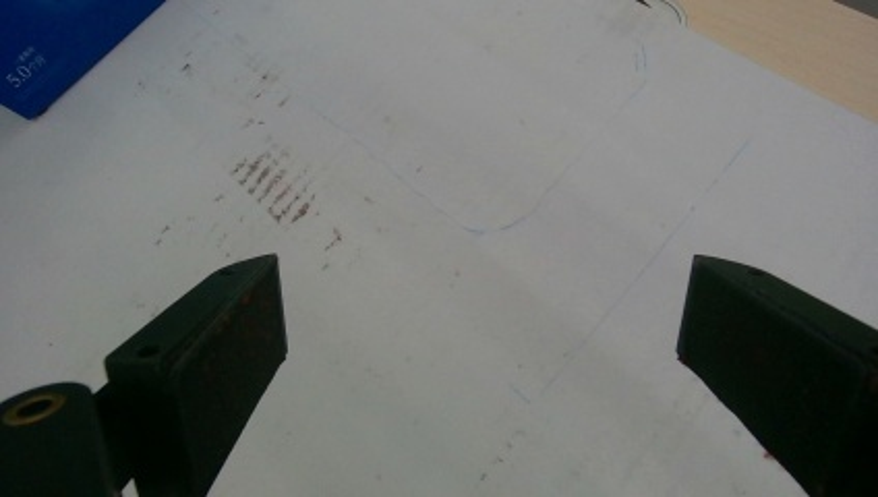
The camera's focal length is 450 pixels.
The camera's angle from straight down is 21 deg.
